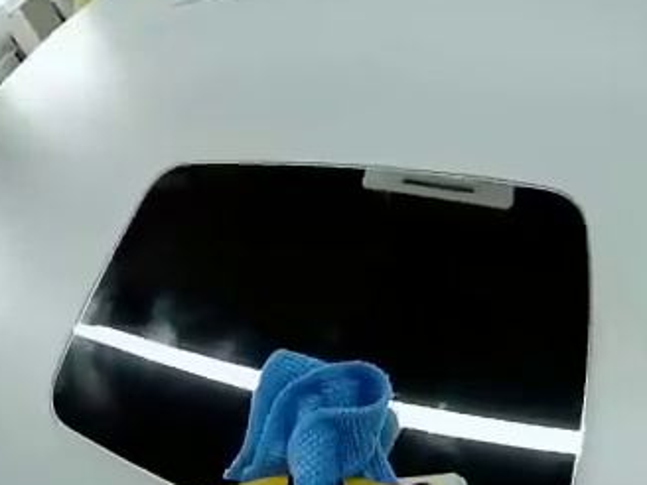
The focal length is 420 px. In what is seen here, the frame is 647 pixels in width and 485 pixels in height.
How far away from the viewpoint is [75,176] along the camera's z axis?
0.281m

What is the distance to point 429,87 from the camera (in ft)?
0.780

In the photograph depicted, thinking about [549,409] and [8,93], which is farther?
[8,93]

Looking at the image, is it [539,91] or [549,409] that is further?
[539,91]

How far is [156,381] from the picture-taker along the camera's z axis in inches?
6.25

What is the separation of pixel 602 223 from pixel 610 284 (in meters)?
0.032

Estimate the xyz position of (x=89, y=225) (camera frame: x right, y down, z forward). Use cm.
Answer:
(-15.1, -1.5, 23.9)

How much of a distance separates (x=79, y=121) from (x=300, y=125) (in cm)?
24.7

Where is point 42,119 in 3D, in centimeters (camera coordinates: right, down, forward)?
(-31.8, -15.5, 38.6)

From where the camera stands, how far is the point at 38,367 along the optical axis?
184 mm

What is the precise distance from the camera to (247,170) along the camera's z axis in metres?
0.221

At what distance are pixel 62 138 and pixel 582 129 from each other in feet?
1.365

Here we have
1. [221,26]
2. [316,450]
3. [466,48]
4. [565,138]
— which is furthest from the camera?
[221,26]

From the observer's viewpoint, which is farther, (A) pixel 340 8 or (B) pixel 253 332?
(A) pixel 340 8

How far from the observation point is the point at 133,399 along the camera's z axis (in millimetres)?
156

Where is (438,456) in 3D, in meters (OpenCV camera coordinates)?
(0.039, 0.069, 0.119)

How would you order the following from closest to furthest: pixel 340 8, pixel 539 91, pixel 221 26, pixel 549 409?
1. pixel 549 409
2. pixel 539 91
3. pixel 340 8
4. pixel 221 26

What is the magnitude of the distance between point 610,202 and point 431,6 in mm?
237

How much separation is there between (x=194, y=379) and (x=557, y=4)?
0.409 meters

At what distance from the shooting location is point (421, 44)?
27.2 cm

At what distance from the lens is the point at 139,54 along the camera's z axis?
401 mm

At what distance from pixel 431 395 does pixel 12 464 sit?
0.214m

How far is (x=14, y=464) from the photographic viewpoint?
152mm
